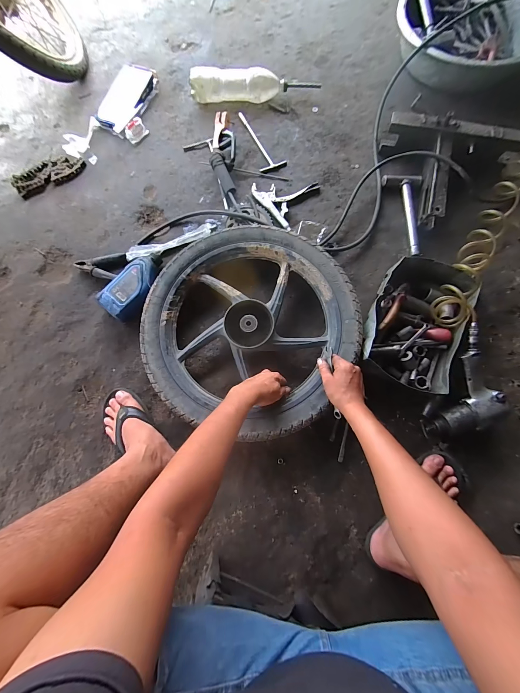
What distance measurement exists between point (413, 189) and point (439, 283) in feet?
1.13

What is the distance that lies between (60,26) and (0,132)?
0.44 m

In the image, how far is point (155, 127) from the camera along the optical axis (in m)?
0.95

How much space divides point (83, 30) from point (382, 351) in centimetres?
169.1

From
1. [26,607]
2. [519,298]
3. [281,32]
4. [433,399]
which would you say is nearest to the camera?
[26,607]

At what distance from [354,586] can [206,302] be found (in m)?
0.78

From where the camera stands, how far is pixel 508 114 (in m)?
0.88

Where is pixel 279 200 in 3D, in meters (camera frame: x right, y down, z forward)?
(0.060, -0.452, 0.837)

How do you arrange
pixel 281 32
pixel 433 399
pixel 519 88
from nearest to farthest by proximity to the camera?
1. pixel 433 399
2. pixel 519 88
3. pixel 281 32

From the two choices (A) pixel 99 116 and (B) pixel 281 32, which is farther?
(B) pixel 281 32

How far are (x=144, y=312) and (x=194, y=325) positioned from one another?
0.438 feet

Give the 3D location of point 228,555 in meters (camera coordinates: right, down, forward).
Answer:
(-0.073, 0.486, 0.626)

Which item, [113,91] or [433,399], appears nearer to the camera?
[433,399]

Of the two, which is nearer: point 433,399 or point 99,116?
point 433,399

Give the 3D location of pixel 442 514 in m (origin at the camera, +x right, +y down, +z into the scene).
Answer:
(0.226, 0.208, 0.333)

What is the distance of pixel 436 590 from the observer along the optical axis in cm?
30.1

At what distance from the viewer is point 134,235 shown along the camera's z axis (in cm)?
83.5

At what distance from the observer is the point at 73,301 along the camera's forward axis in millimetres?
806

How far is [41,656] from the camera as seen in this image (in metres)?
0.19

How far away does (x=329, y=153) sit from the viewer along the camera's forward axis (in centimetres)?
89.1

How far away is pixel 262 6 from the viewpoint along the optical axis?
1072 mm

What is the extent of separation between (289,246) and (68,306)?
2.197 feet

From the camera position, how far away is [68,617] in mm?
219
